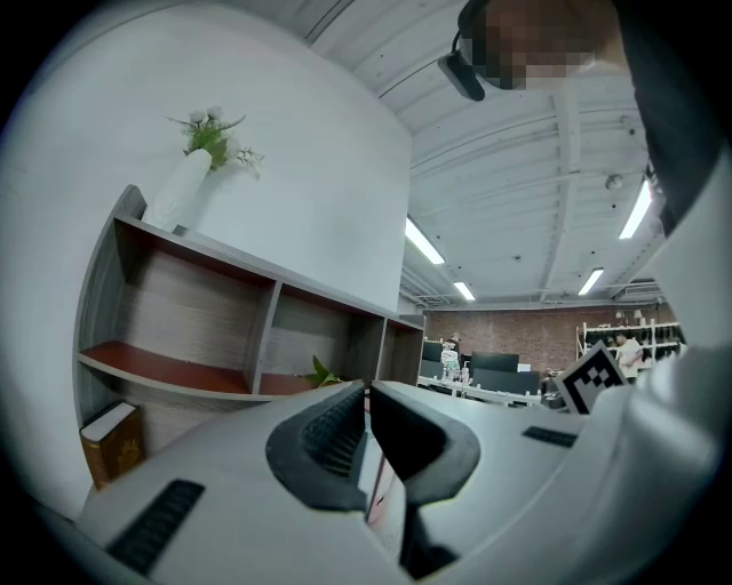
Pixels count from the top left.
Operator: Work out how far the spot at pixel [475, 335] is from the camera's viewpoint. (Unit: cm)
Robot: 422.2 cm
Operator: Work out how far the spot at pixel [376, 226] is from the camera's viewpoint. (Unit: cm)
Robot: 71.1 cm
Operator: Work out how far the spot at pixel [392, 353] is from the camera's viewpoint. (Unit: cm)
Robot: 71.7 cm
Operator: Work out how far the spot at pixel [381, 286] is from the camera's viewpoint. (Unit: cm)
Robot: 70.5 cm
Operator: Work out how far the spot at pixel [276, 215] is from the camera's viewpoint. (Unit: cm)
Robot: 42.0 cm
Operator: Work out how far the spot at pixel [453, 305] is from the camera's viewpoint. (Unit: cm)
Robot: 479.9 cm
